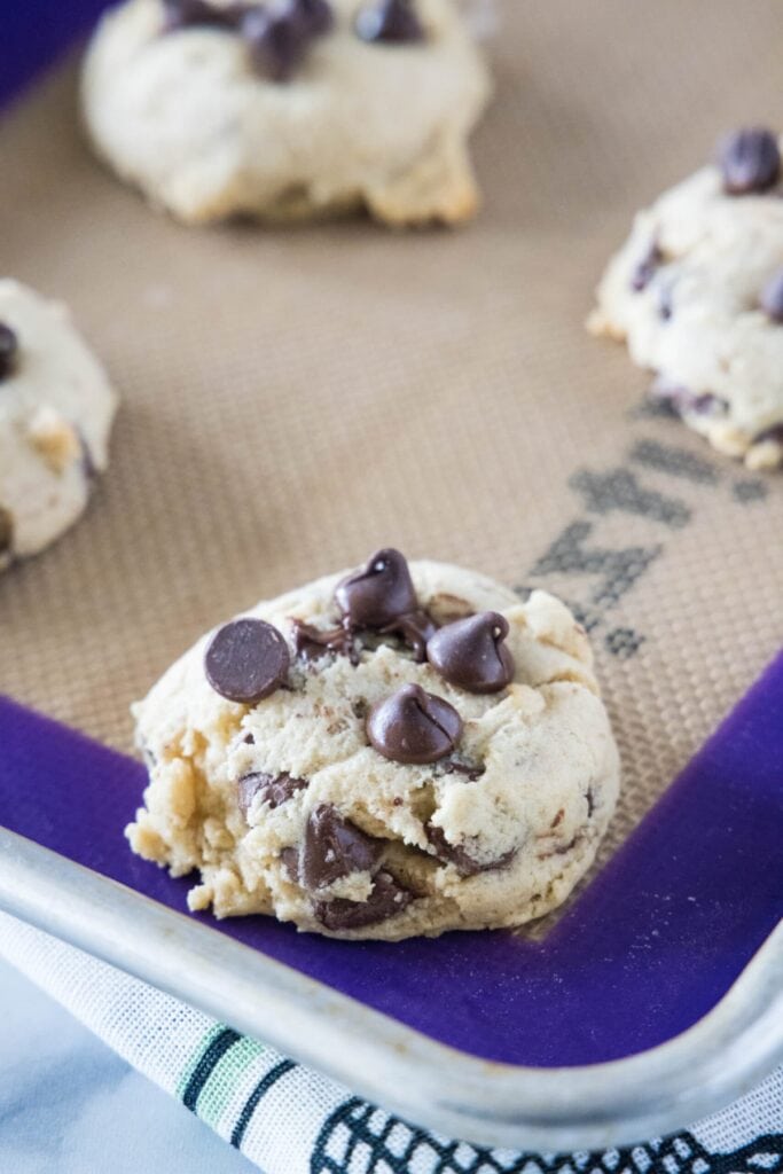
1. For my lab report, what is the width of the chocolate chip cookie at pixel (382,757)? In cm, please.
6 centimetres
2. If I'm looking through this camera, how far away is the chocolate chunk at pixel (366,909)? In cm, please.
30 centimetres
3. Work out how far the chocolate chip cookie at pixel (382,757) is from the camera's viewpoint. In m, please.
0.30 metres
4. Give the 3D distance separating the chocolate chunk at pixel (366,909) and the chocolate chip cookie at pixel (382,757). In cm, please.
2 centimetres
